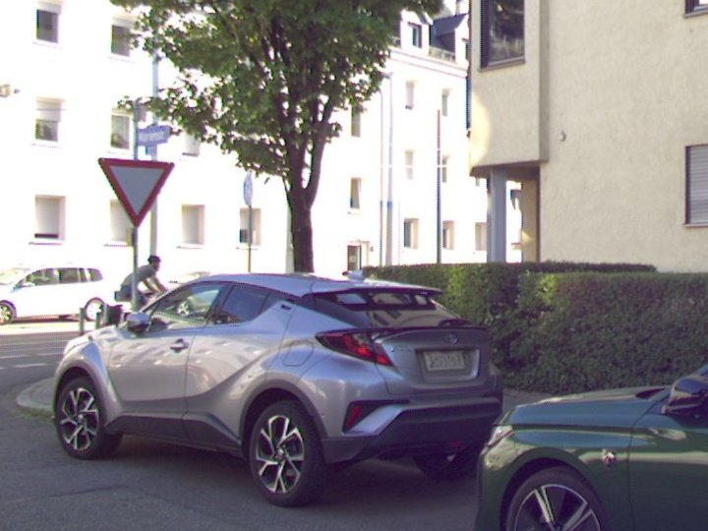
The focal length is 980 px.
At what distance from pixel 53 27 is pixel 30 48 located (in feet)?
5.32

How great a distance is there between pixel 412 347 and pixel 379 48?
13.0 metres

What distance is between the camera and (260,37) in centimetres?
1682

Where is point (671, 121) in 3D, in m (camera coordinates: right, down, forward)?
(4.20, -1.85, 12.49)

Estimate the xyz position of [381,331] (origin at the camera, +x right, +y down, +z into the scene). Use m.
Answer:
(0.19, 0.42, 6.42)

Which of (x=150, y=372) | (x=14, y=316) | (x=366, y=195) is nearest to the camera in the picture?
(x=150, y=372)

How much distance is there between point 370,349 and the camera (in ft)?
21.5

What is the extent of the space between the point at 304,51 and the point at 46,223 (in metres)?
18.8

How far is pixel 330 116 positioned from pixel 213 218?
19956 millimetres

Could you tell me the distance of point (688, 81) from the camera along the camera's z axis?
12.3 meters

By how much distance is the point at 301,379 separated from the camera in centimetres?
652

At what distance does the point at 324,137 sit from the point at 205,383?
37.0ft

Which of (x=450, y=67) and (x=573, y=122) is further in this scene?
(x=450, y=67)

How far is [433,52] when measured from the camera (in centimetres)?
4717

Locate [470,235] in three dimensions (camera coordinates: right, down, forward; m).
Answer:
(5.77, -1.41, 47.59)

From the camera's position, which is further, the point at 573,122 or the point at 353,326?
the point at 573,122

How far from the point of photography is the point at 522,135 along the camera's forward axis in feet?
47.2

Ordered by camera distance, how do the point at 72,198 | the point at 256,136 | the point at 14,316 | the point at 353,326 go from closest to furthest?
the point at 353,326
the point at 256,136
the point at 14,316
the point at 72,198

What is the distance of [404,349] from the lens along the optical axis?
6.53 metres

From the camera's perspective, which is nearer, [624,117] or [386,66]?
[624,117]

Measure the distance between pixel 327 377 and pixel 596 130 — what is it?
27.6ft

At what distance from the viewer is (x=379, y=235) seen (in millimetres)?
43325

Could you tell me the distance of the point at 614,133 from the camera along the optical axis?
13268 mm
